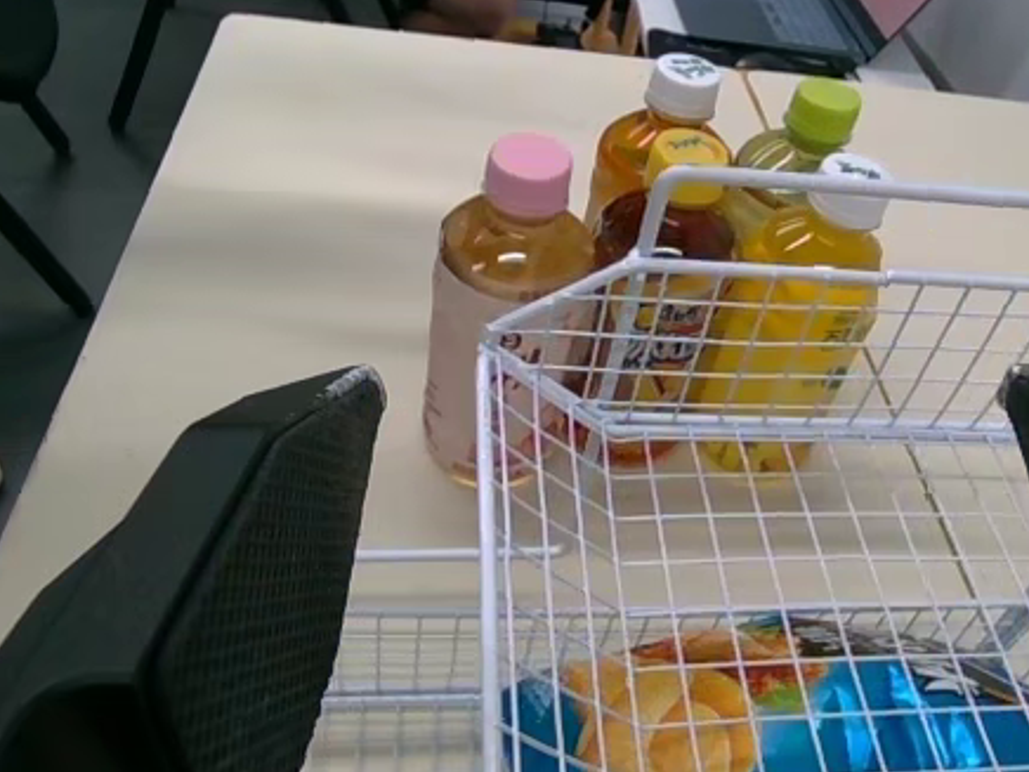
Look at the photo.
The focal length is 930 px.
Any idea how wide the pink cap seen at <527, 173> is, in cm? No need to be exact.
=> From the image, the width of the pink cap seen at <527, 173> is estimated at 3 cm.
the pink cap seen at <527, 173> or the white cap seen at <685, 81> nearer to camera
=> When the pink cap seen at <527, 173> and the white cap seen at <685, 81> are compared by distance to the camera, the closer is the pink cap.
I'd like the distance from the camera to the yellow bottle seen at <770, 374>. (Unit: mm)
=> The yellow bottle seen at <770, 374> has a depth from the camera of 371 mm.
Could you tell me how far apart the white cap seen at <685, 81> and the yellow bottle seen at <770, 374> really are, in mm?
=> The estimated distance from the yellow bottle seen at <770, 374> to the white cap seen at <685, 81> is 133 mm.
